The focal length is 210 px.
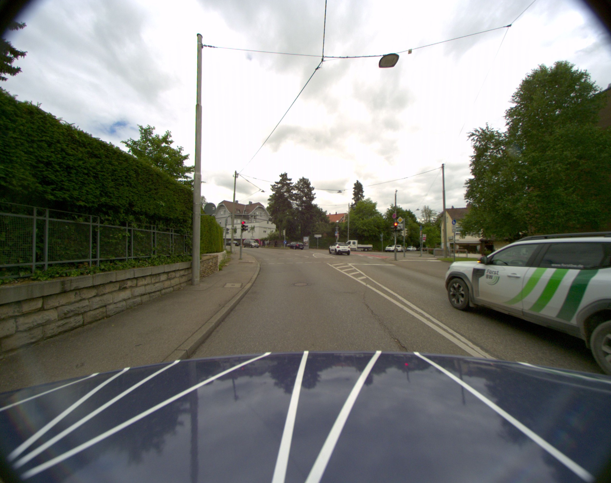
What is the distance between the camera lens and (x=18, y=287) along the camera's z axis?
2840mm

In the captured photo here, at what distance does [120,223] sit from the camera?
4.53m

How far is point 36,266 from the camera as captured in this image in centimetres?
306

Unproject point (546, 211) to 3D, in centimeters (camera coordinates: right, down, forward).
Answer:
(1097, -147, 982)

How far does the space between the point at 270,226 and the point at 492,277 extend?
205 ft

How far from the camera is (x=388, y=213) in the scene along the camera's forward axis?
172 feet

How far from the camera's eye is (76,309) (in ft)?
11.2

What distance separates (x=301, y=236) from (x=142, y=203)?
45480 millimetres

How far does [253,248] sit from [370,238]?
78.3ft

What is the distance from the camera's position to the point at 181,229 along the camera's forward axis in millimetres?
6944

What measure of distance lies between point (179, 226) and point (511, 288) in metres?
8.27

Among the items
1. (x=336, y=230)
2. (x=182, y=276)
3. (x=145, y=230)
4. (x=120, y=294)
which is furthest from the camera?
(x=336, y=230)

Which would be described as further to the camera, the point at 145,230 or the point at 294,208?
the point at 294,208

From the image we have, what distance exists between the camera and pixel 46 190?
119 inches

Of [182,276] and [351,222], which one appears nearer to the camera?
[182,276]

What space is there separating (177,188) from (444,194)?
24.8 metres

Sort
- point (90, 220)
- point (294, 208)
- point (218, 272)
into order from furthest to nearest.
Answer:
point (294, 208)
point (218, 272)
point (90, 220)

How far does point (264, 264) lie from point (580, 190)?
18543 mm

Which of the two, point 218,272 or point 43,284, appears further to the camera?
point 218,272

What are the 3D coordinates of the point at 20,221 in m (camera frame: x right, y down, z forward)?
(-3.97, -0.31, 2.97)

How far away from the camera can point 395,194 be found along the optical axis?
18267 mm

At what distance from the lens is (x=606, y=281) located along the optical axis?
2432mm

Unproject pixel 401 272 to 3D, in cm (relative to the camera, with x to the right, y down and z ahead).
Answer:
(524, 156, 1185)
